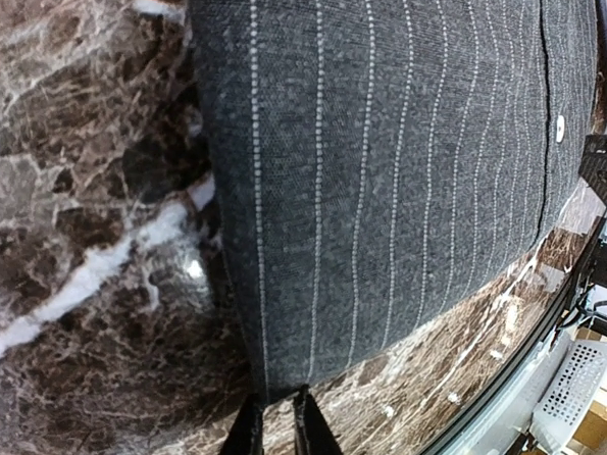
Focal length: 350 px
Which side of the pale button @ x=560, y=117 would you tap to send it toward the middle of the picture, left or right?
Right
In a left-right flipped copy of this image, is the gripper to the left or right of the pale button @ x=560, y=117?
Right
